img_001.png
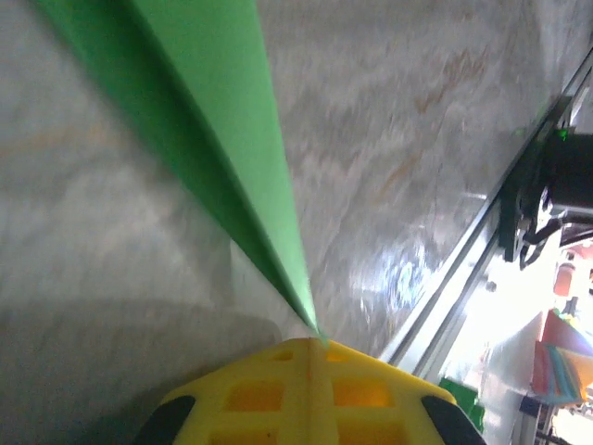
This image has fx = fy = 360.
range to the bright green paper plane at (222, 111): 2.4 in
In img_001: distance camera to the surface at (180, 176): 2.5 in
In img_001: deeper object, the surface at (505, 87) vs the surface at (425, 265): the surface at (505, 87)
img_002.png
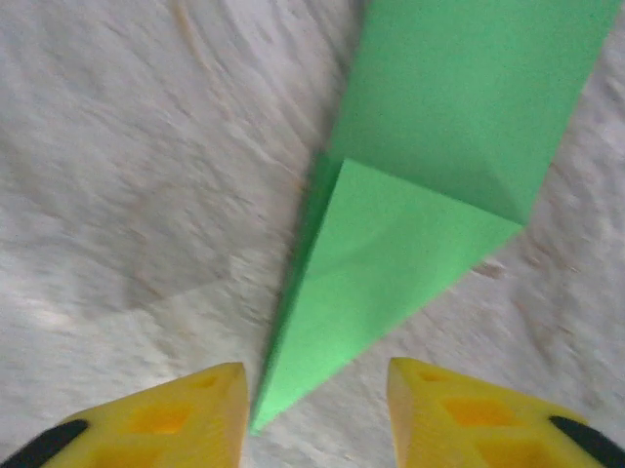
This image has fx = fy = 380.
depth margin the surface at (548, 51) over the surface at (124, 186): 1.6 in
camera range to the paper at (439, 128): 5.5 in
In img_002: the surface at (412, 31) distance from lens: 5.2 in
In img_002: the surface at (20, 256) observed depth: 4.1 in
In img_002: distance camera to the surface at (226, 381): 3.1 in
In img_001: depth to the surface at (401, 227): 5.3 in
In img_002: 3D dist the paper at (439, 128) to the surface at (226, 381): 4.4 in
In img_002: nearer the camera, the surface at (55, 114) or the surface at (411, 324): the surface at (55, 114)
